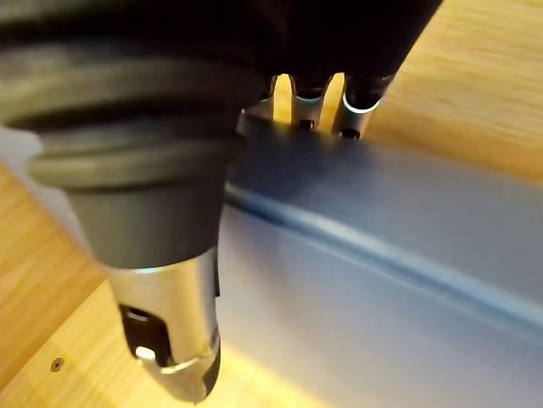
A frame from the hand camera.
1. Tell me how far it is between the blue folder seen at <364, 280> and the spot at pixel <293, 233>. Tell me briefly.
Estimated: 24 millimetres.
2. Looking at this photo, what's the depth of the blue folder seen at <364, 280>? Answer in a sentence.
The camera is 73 millimetres from the blue folder seen at <364, 280>.
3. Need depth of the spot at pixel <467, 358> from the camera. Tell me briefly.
About 76 millimetres from the camera.
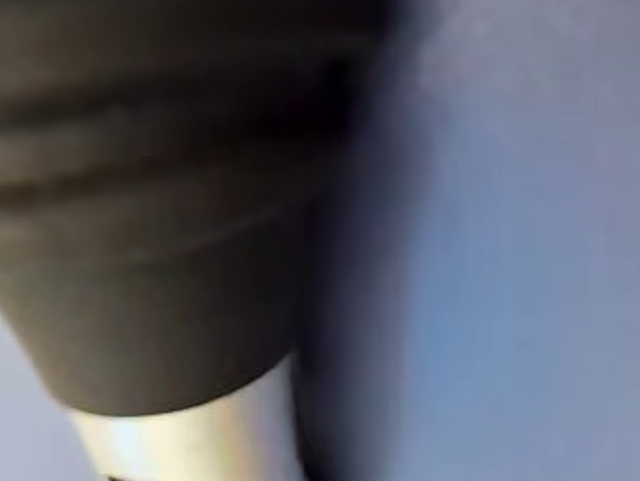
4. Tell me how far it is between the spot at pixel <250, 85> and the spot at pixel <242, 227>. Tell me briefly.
Estimated: 18 millimetres.
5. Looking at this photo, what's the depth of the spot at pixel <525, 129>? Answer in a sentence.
The camera is 78 millimetres from the spot at pixel <525, 129>.
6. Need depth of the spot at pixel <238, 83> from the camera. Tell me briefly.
About 68 millimetres from the camera.
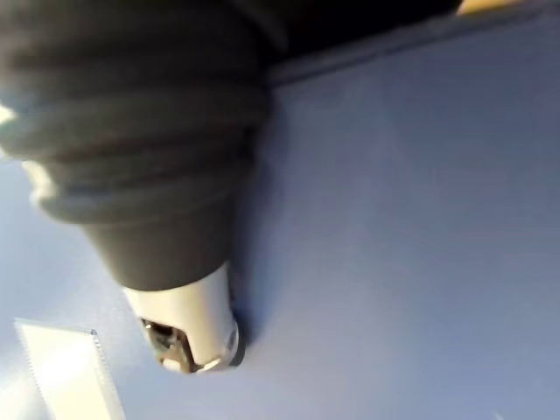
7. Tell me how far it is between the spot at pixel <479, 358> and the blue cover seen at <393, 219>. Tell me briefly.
Estimated: 49 millimetres.
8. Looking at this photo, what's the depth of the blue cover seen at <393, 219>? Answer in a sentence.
The camera is 78 millimetres from the blue cover seen at <393, 219>.
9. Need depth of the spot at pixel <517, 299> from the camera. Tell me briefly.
About 71 millimetres from the camera.
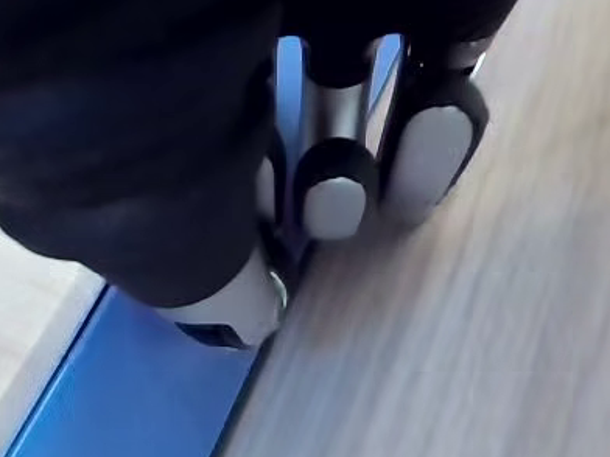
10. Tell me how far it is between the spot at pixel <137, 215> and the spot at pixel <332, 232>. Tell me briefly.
Estimated: 60 millimetres.
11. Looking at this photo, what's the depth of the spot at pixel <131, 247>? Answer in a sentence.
The camera is 66 millimetres from the spot at pixel <131, 247>.
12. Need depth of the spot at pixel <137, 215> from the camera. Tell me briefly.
About 63 millimetres from the camera.
